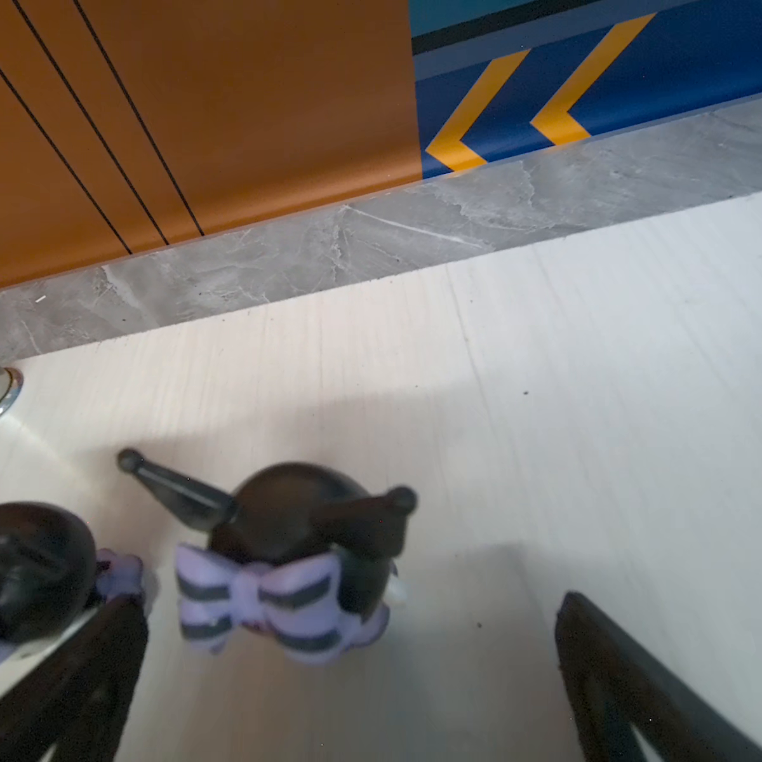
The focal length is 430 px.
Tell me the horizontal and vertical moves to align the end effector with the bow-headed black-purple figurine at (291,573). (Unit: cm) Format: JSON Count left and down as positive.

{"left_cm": 1.0, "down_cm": -3.3}

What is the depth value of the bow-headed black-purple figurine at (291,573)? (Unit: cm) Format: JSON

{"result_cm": 6.6}

